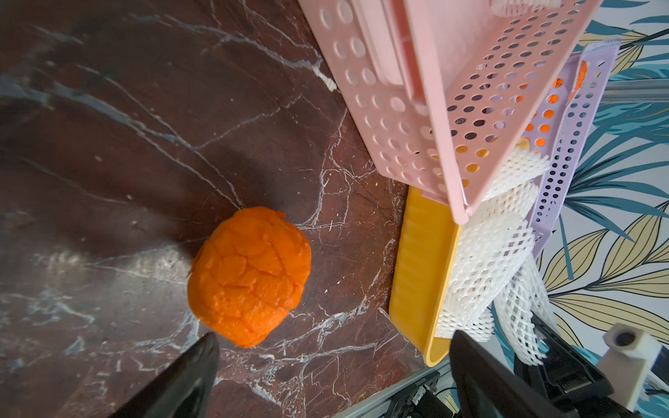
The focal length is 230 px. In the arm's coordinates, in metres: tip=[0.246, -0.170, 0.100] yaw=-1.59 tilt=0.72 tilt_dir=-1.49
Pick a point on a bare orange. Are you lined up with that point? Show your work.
Bare orange: at (250, 276)
Going straight down, the gripper lands at: (297, 301)
Offset right in the picture ≈ -0.017 m
Offset up in the picture ≈ 0.019 m
Picture right, in the arm's axes = (cos(yaw), sin(yaw)) = (cos(-1.59), sin(-1.59)) = (-0.019, -1.000)
Picture up, in the arm's axes = (-sin(yaw), cos(yaw)) = (1.000, -0.019)
Move = offset right × picture right + offset up × picture up = -0.017 × (-0.019, -1.000) + 0.019 × (1.000, -0.019) = (0.019, 0.017) m
Target = tip + move = (0.246, -0.170) + (0.019, 0.017) = (0.265, -0.153) m
Distance to move = √(0.019² + 0.017²) = 0.025 m
Lined up (within 0.02 m)? 0.025 ≥ 0.02, so no
